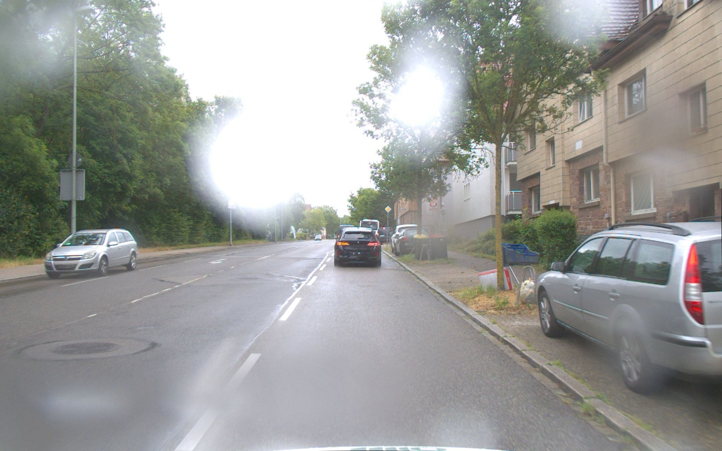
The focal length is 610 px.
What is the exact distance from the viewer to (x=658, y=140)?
1604cm

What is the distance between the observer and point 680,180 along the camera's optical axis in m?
15.0

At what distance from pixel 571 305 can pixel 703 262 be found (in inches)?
104

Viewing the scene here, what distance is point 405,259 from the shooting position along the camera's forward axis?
89.0ft

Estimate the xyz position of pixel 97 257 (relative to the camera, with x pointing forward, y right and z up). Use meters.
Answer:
(19.57, -8.68, -1.09)

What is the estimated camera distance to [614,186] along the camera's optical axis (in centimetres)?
1890

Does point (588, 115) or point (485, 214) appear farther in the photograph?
point (485, 214)

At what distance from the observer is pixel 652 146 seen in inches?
643

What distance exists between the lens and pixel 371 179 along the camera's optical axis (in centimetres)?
4312

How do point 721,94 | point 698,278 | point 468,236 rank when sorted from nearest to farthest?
point 698,278
point 721,94
point 468,236

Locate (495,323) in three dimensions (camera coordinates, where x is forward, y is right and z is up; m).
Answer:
(9.64, 2.05, -1.53)

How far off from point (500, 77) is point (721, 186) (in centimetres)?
611

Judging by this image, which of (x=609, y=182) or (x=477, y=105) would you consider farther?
(x=609, y=182)

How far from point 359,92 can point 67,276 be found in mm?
15063

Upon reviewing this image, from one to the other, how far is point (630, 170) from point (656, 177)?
1.06 meters

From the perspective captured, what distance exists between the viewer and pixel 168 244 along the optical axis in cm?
4783

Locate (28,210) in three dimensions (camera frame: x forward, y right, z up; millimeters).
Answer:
(27344, -15251, 481)

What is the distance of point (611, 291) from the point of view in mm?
6160

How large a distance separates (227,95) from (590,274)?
224ft

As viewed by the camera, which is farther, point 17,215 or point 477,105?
point 17,215

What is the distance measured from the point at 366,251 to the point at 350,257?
652 millimetres

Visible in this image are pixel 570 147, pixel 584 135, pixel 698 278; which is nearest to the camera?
pixel 698 278

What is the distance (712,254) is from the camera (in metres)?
4.79
